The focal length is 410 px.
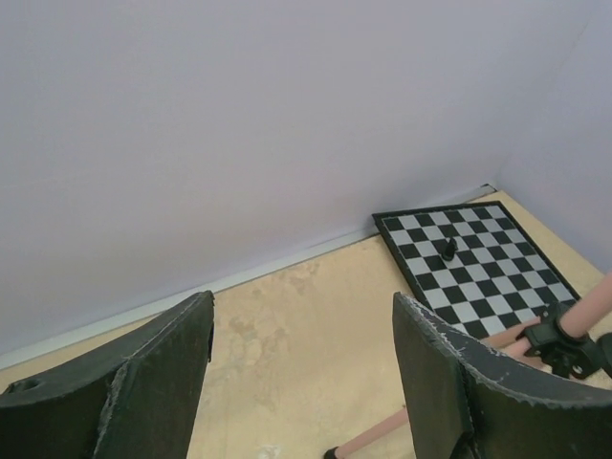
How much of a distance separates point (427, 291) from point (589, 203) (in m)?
0.436

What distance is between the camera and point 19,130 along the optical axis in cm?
39.6

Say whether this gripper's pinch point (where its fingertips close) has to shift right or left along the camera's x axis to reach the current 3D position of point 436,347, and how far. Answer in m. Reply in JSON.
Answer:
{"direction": "right", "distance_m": 0.031}

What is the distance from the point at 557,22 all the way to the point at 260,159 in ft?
1.925

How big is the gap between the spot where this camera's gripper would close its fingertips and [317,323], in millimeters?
507

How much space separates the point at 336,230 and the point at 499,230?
34.5 cm

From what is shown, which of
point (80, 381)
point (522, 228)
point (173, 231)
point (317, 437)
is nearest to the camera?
point (80, 381)

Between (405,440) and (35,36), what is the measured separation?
23.49 inches

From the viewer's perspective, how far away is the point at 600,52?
2.437ft

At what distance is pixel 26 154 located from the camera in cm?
41.3

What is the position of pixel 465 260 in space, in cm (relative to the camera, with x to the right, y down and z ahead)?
(29.7, 5.8, 75.3)

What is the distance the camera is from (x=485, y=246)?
0.789 meters

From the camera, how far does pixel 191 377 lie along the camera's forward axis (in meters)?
0.123

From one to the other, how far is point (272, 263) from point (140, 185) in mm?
278

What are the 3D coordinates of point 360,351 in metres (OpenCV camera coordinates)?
(0.082, 0.184, 0.616)

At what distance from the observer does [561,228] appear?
88.6 centimetres

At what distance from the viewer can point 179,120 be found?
46.9 cm

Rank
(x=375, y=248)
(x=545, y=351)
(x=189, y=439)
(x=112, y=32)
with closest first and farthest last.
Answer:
1. (x=189, y=439)
2. (x=545, y=351)
3. (x=112, y=32)
4. (x=375, y=248)

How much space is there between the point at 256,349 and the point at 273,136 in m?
0.302

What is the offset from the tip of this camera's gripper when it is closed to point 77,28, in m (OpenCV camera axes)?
(-0.198, -0.201, 0.218)

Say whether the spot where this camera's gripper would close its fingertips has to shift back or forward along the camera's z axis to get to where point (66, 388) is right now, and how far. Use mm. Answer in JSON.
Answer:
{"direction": "back", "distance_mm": 78}

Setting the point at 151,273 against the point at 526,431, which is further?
the point at 151,273

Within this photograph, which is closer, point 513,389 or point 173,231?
point 513,389

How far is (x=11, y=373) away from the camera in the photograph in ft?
1.742

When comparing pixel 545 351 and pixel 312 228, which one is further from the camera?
pixel 312 228

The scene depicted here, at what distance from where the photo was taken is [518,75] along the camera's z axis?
74.8 cm
